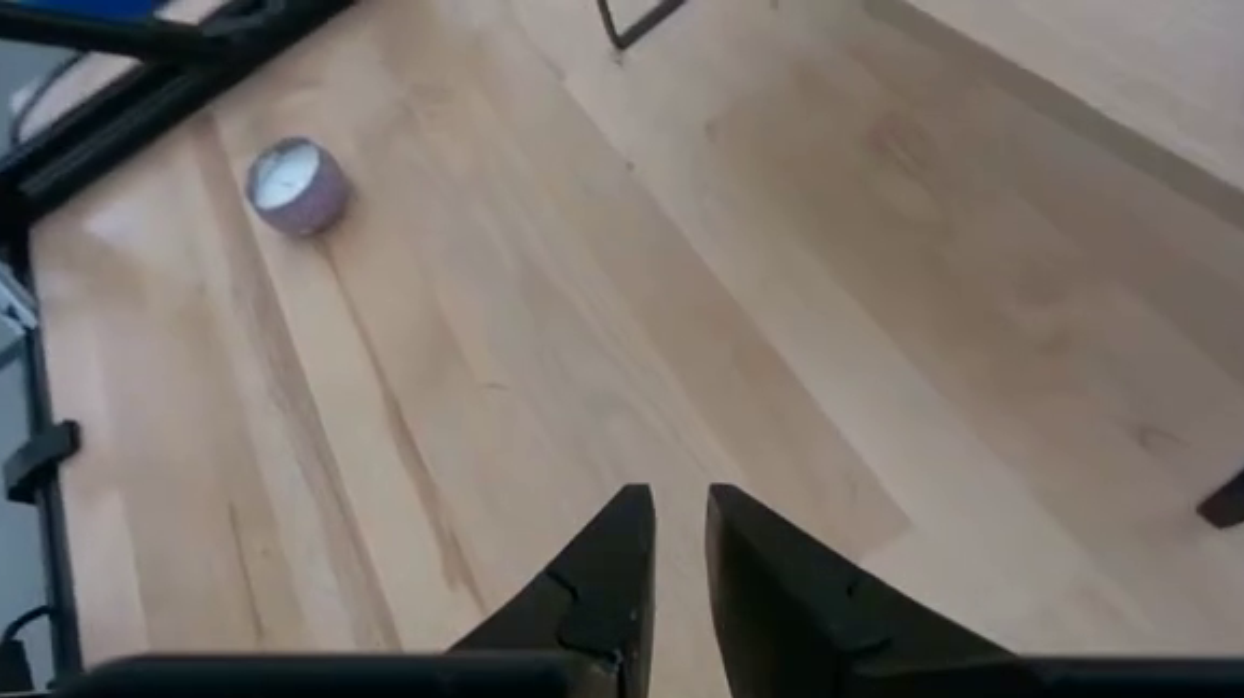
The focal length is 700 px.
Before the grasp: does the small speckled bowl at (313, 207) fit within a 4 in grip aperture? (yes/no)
Yes
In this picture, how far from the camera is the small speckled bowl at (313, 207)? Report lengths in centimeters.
44.9
